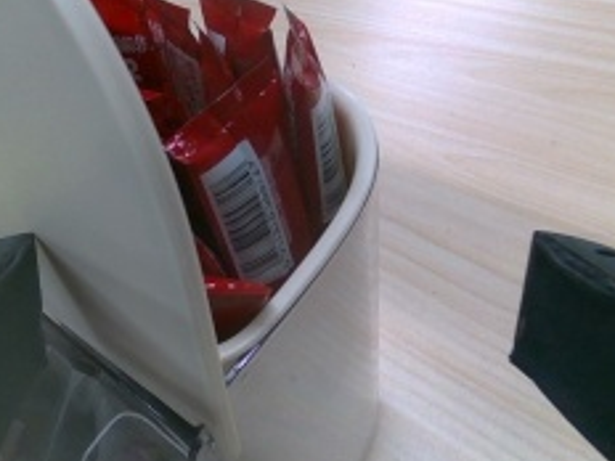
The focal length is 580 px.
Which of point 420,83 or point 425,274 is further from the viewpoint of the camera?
point 420,83

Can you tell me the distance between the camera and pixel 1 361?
0.071 m

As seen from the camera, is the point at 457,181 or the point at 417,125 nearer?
the point at 457,181

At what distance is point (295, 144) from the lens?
117 mm

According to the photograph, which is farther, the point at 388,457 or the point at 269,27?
the point at 388,457

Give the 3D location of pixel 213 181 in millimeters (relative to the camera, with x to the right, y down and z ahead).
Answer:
(-17, -9, 101)

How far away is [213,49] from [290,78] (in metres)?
0.021

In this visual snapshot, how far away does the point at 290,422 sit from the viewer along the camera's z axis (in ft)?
0.412

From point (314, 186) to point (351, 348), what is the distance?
45 millimetres

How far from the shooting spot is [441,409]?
0.730 ft

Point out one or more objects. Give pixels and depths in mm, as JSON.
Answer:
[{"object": "white wall", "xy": [316, 345], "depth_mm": 120}]

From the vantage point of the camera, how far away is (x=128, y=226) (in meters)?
0.065

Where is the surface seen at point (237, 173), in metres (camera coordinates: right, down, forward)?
(-0.013, -0.010, 0.104)

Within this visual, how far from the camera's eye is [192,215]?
0.108m

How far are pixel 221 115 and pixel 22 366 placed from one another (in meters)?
0.053

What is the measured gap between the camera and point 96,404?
4.83 inches

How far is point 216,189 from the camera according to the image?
10.2cm

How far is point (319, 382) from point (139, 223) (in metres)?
0.080
